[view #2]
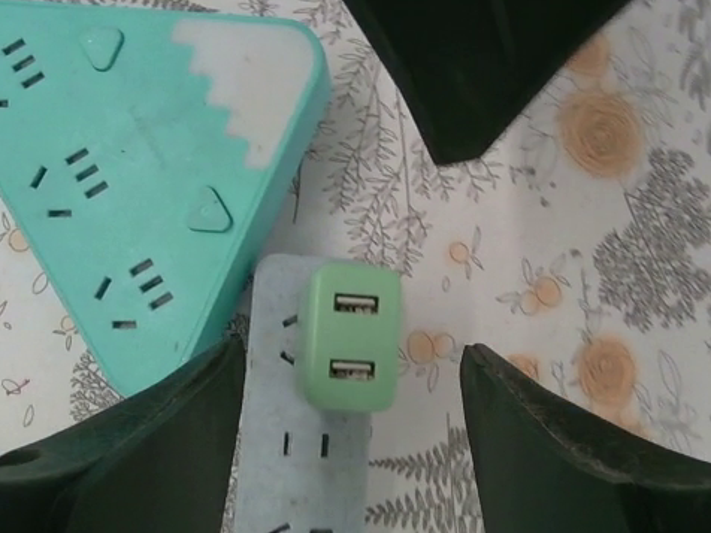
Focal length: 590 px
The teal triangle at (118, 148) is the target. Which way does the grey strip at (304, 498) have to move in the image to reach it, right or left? left
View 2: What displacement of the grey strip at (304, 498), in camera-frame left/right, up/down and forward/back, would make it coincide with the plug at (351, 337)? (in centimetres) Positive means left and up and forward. [-1.6, 5.7, -3.7]
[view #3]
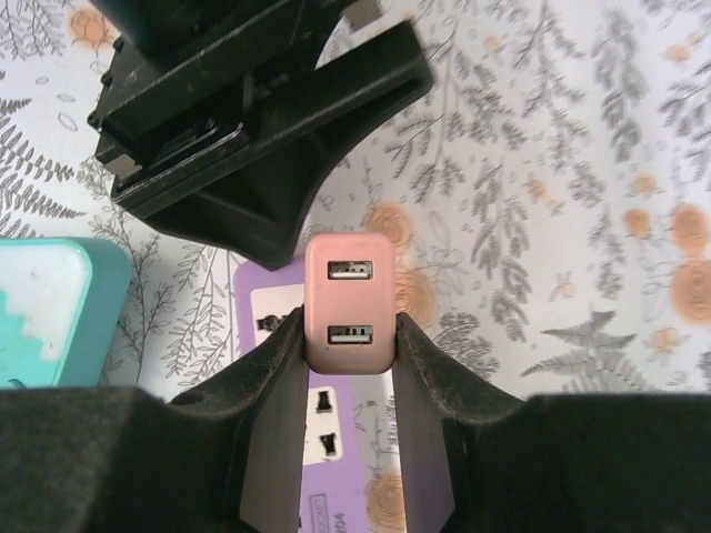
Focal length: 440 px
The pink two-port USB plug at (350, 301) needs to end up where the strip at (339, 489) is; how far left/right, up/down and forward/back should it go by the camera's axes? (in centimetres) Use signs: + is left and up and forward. [0.6, -9.3, 7.8]
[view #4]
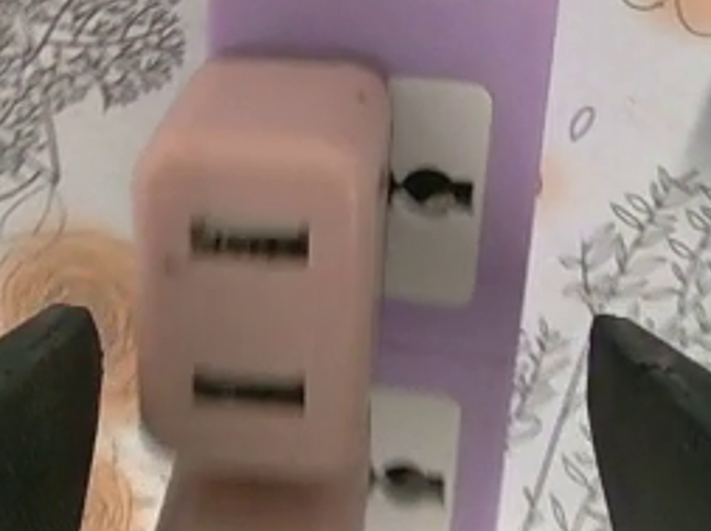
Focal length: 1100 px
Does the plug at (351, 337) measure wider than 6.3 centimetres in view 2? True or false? False
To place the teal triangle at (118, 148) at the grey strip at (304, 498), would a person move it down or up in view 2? down
